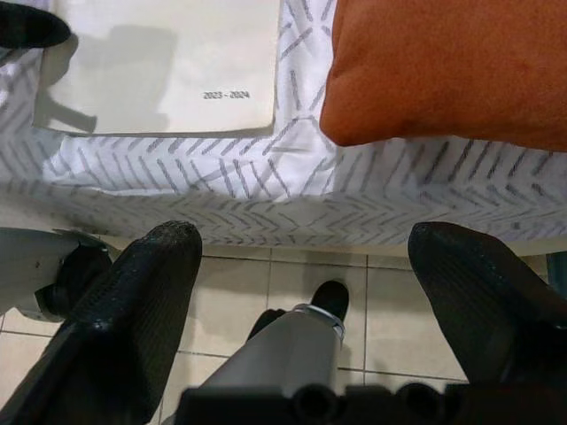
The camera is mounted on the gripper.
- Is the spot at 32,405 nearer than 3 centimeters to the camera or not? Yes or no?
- No.
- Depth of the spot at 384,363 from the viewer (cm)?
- Around 64.5 centimeters.
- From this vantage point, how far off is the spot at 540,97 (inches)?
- Around 6.1 inches.
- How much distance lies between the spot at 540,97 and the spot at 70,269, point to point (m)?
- Around 0.402 meters.
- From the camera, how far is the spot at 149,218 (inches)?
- Around 14.3 inches.
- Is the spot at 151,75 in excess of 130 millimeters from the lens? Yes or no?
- Yes.
